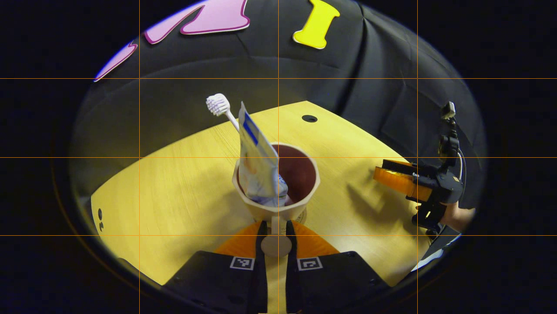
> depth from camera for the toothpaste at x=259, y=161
95 mm
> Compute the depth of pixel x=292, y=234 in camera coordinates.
104 mm
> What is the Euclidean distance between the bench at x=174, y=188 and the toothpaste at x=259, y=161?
259 mm
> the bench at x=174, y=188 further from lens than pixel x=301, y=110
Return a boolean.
False
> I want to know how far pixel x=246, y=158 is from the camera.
103 mm
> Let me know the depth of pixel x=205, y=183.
253 mm
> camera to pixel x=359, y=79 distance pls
487 mm
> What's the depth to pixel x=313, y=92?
501 mm
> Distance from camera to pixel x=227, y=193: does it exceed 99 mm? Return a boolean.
True
